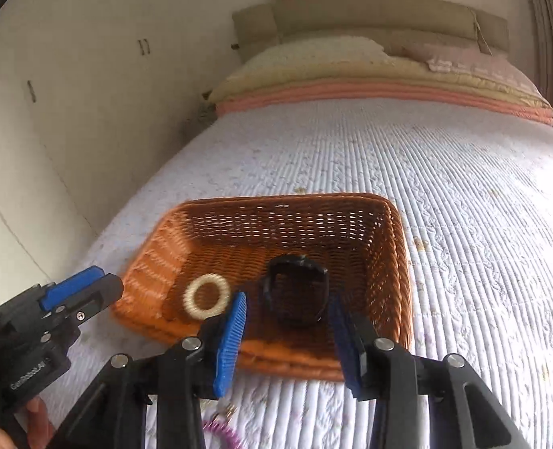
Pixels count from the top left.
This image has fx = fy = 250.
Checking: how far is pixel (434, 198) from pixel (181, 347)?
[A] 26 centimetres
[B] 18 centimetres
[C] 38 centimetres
[C]
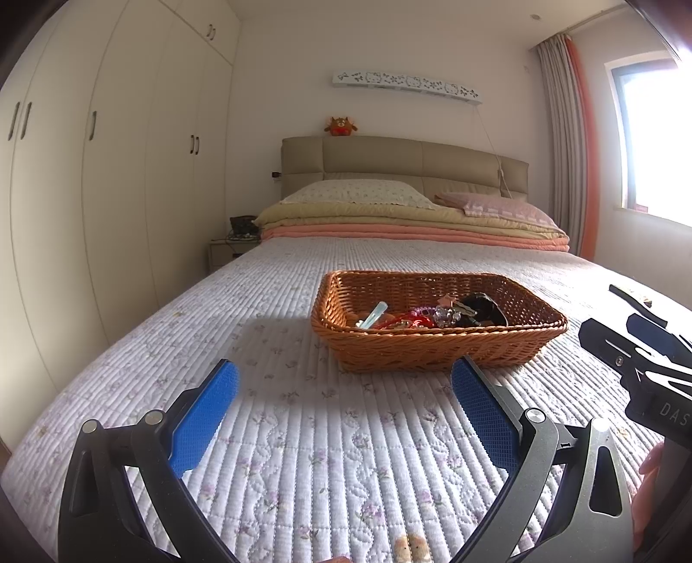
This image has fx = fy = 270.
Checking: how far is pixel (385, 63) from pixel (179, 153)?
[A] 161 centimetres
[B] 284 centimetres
[A]
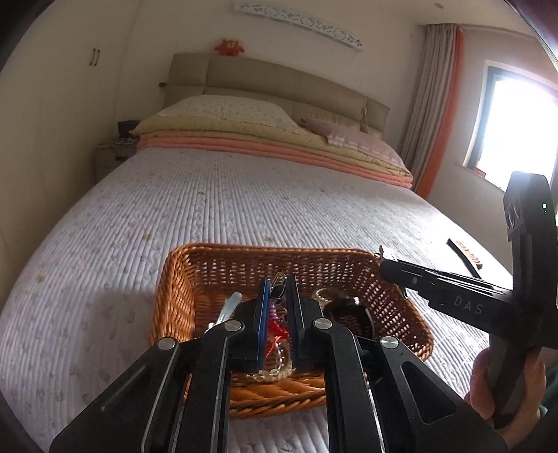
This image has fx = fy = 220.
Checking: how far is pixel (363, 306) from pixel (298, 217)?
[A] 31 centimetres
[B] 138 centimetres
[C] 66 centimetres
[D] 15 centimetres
[A]
